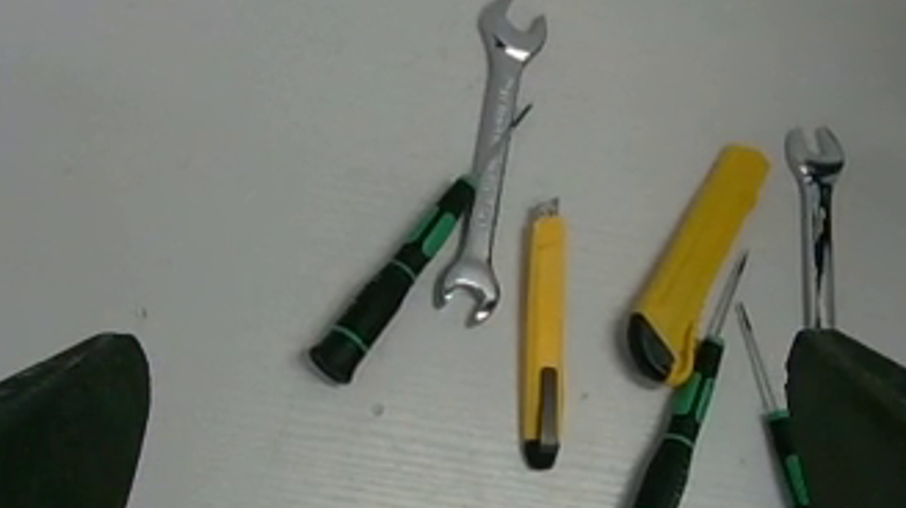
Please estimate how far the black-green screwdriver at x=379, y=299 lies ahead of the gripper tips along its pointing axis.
Close to 15.1cm.
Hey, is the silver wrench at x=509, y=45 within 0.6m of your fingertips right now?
yes
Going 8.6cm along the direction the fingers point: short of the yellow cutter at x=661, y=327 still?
yes
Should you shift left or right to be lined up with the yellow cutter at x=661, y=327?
Hmm, right.
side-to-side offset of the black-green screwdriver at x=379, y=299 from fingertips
Probably 4.1cm to the left.
